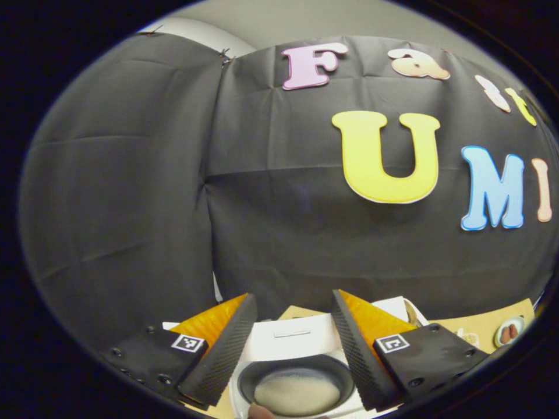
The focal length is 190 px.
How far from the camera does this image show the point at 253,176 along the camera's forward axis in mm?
657

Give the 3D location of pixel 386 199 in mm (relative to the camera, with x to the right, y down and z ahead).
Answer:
(311, -35, 475)

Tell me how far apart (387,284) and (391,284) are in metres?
0.013

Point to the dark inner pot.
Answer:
[294,387]

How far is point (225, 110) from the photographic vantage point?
715mm

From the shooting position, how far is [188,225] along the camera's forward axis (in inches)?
25.84

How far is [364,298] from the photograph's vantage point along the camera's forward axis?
547mm

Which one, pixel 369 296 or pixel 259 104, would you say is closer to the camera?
pixel 369 296

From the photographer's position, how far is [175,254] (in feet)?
1.957

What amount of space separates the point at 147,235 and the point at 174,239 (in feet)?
0.365

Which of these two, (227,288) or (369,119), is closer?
(369,119)

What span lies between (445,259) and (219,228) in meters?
0.861

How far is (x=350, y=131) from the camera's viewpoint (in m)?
0.504

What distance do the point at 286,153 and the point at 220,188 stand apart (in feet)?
0.991

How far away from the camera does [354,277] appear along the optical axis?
552 mm

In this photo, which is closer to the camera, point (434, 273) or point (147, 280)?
point (434, 273)

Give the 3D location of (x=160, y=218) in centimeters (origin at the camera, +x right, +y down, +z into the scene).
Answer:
(-42.1, 3.3, 55.8)

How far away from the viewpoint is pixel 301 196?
1.946ft
